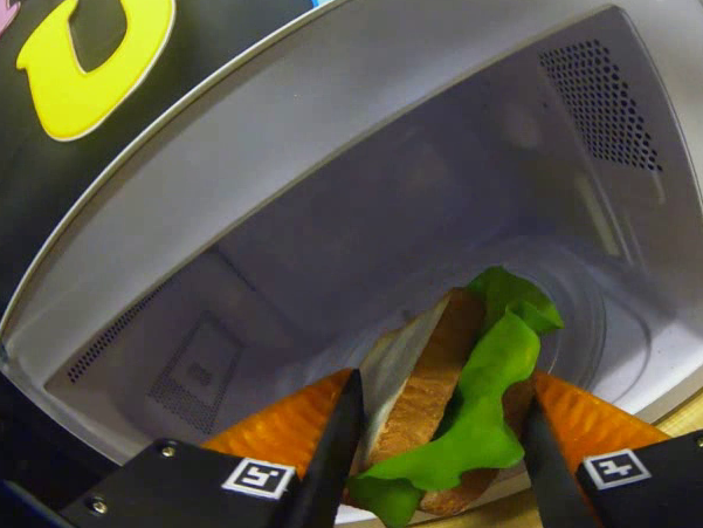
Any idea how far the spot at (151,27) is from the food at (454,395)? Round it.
approximately 52 centimetres
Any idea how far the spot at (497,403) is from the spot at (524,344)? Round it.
approximately 2 centimetres
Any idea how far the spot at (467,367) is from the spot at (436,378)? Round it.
approximately 1 centimetre
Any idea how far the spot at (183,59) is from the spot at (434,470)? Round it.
approximately 49 centimetres
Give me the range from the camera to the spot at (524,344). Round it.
approximately 10 centimetres
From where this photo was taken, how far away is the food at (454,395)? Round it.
approximately 11 centimetres
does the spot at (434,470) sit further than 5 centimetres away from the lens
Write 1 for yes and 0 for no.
1
